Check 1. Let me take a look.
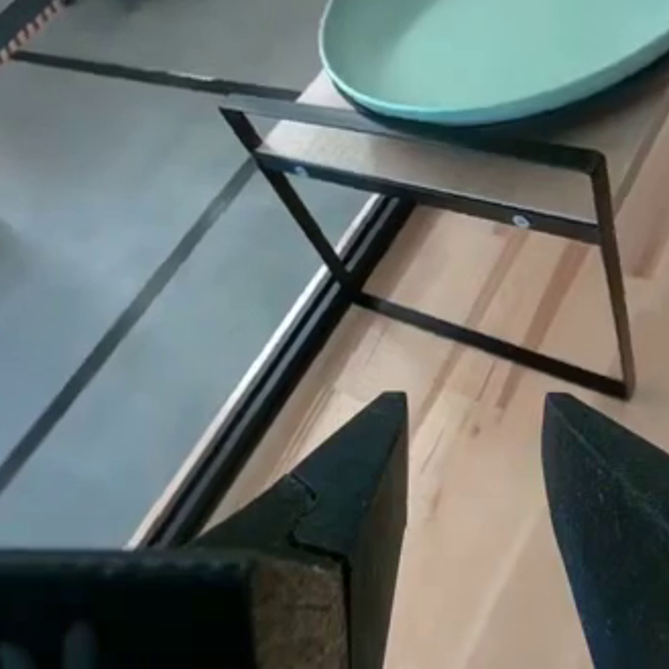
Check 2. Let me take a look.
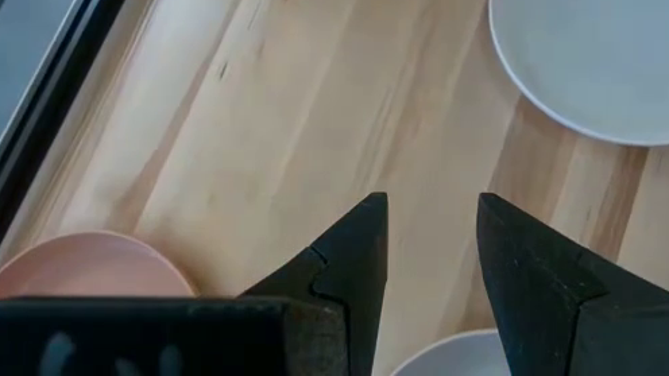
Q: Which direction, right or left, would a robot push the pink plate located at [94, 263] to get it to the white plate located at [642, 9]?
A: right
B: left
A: A
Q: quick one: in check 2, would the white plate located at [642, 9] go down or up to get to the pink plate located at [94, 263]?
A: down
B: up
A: A
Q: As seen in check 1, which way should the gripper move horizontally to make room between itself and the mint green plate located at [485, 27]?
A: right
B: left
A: B
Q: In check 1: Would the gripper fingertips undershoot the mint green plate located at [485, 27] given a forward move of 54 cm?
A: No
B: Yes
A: A
